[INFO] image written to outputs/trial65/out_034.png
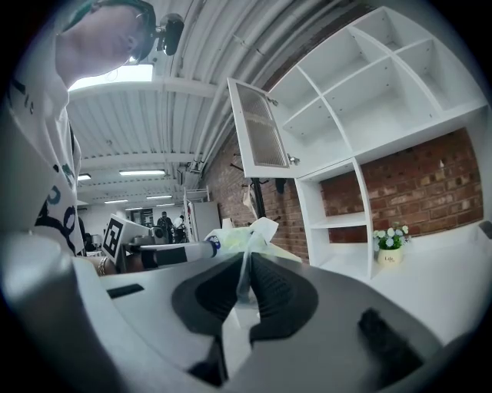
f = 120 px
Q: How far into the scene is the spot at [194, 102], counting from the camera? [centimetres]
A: The depth is 145 cm.
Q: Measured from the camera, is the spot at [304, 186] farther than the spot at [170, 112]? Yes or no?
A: No
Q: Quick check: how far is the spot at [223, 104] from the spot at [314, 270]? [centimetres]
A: I'd say 189 cm.
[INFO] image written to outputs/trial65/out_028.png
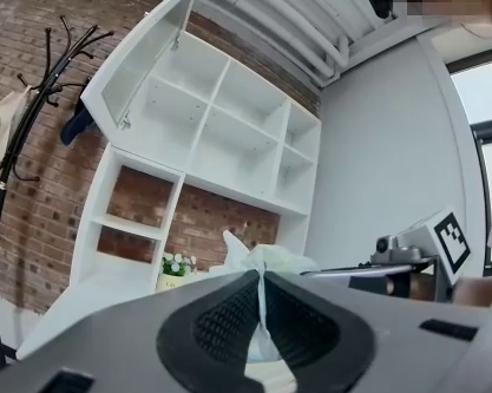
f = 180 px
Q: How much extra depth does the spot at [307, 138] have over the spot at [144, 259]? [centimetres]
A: The spot at [307, 138] is farther by 31 cm.
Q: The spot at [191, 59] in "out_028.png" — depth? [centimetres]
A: The camera is 80 cm from the spot at [191, 59] in "out_028.png".
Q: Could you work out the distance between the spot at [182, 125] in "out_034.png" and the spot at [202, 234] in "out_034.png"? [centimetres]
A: Close to 216 cm.
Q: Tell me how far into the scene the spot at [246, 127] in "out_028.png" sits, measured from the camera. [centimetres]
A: That's 83 cm.
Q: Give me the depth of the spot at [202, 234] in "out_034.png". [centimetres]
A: Around 213 cm.
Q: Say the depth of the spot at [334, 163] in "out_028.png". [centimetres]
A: Around 129 cm.
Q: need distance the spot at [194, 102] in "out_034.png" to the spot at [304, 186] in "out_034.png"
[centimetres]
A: About 205 cm.
